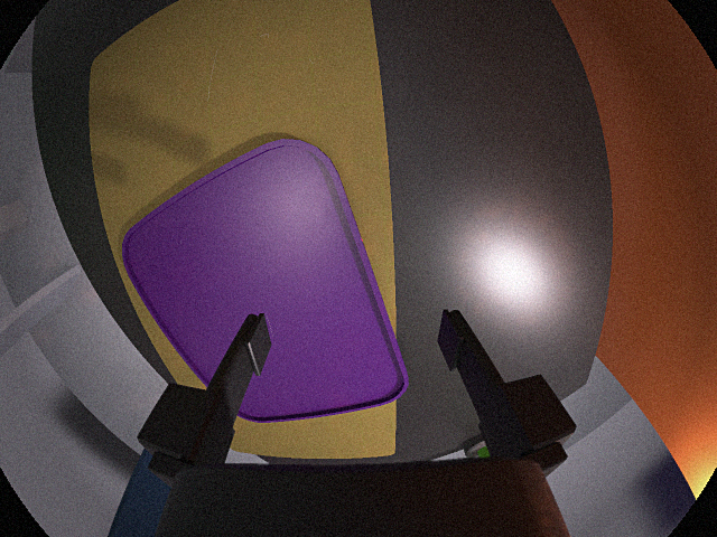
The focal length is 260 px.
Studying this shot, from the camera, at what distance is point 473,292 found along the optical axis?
234 mm

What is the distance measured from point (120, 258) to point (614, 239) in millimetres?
700

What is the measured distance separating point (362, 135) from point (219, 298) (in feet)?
0.65

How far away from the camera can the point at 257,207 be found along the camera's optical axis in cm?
19.1

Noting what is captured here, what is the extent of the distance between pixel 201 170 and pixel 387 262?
182 mm

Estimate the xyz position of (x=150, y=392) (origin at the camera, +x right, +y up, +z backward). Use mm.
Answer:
(-1581, -942, -1321)

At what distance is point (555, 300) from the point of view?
0.801 feet

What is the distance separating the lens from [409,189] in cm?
19.3

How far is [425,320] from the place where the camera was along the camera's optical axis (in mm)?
245

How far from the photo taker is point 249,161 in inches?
6.92

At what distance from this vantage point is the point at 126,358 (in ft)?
3.88

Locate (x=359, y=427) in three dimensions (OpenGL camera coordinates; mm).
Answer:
(1, -234, -324)

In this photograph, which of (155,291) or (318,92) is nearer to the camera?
(318,92)

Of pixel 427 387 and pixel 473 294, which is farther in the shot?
pixel 427 387

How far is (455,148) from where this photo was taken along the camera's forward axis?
179mm

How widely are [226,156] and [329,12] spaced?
14.7 cm

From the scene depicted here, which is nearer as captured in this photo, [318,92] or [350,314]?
[318,92]
